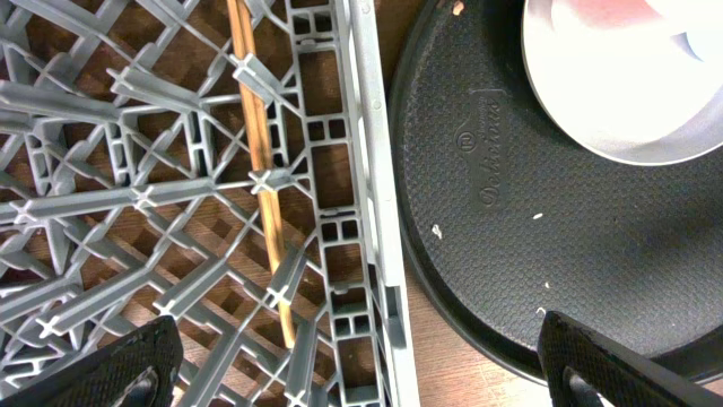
According to the wrist camera, the plate at pixel <633, 124> sits relative to the claw's center line at 0.3 in up.
To grasp the plate at pixel <633, 124>, the jaws have to slide right.
The plate at pixel <633, 124> lies ahead of the gripper tips, along the gripper axis, by 7.5 in.
The gap from the gripper tips to the round black tray at pixel <542, 260> is around 8.8 in.
